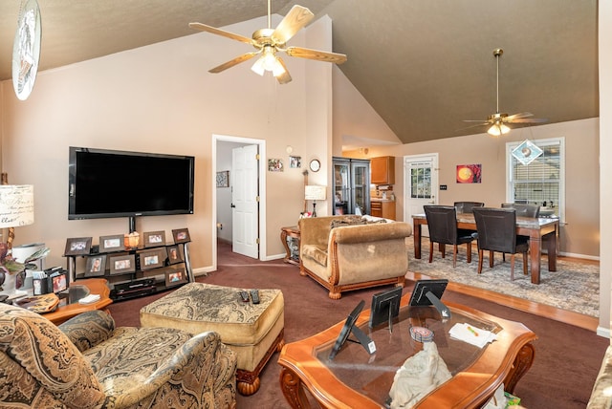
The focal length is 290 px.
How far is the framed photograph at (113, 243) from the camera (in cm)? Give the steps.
Edges: (99, 244), (124, 242)
Actual size ≈ 27.6 cm
Size in the image = sqrt((124 - 99)^2 + (244 - 242)^2) = 25 px
Distance = focal length * actual size / size in the image = 290 * 27.6 / 25 = 320.2 cm
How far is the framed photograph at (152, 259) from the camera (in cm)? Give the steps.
Edges: (138, 260), (167, 257)
Actual size ≈ 33.1 cm
Size in the image = sqrt((167 - 138)^2 + (260 - 257)^2) = 29 px
Distance = focal length * actual size / size in the image = 290 * 33.1 / 29 = 331.0 cm
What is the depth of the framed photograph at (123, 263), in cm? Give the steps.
Edges: (108, 264), (135, 264)
Actual size ≈ 29.0 cm
Size in the image = 135 - 108 = 27 px
Distance = focal length * actual size / size in the image = 290 * 29.0 / 27 = 311.5 cm
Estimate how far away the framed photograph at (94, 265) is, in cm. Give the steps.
Edges: (95, 255), (95, 276)
Actual size ≈ 22.4 cm
Size in the image = 276 - 255 = 21 px
Distance = focal length * actual size / size in the image = 290 * 22.4 / 21 = 309.3 cm
